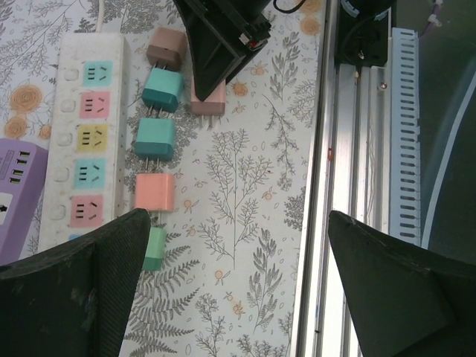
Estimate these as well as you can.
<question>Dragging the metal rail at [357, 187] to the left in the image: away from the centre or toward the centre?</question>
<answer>toward the centre</answer>
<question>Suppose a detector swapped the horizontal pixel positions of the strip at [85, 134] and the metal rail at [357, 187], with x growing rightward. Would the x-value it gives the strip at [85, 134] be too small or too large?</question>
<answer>too large</answer>
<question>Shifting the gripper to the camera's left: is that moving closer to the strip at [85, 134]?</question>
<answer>yes</answer>
